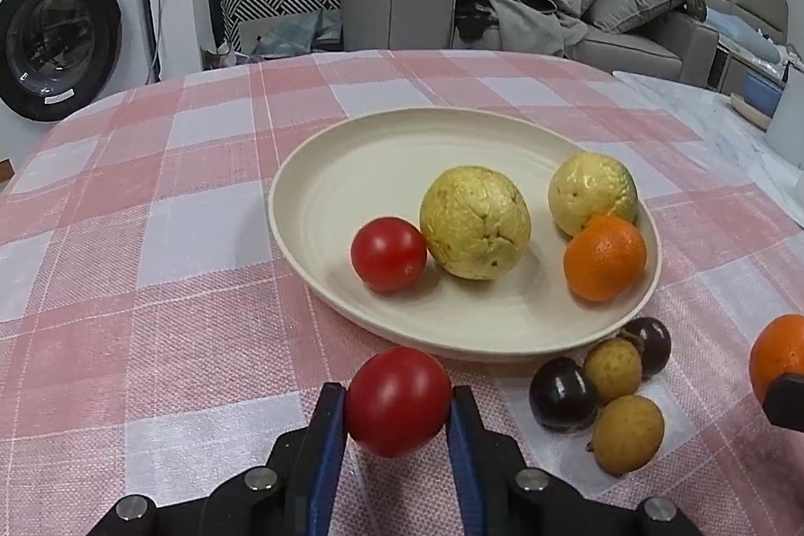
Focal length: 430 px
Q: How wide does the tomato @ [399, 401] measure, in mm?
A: 31 mm.
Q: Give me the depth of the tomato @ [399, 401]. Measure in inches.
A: 4.3 in.
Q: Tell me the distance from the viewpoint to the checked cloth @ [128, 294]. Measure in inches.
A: 7.2 in.
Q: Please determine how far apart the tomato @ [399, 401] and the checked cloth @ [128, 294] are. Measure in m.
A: 0.155 m.
